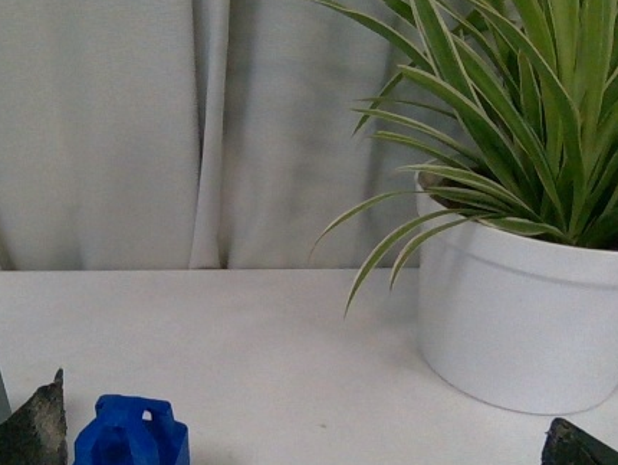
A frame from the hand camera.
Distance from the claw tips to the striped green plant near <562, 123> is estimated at 0.295 m.
